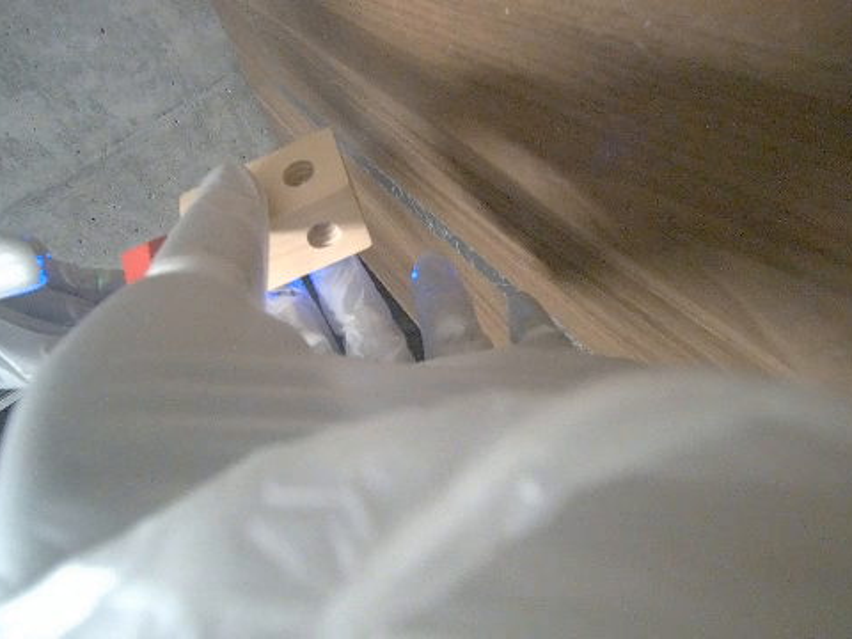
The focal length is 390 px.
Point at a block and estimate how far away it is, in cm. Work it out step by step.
Position in the image: (304, 203)
Edges: (280, 149), (320, 266)
Size in the image = √((320 − 280)² + (266 − 149)²) = 124 px
Real size ≈ 3.9 cm
Distance = focal length × real size ÷ size in the image = 390 × 3.9 ÷ 124 = 12.3 cm
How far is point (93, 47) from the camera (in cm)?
55.0
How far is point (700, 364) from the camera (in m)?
0.156
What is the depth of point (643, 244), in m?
0.148
